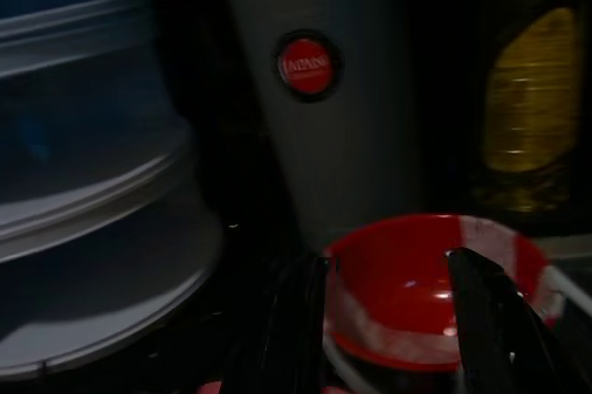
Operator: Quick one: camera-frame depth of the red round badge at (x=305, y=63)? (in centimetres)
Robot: 31 cm
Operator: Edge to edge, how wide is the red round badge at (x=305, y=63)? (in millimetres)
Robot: 38 mm
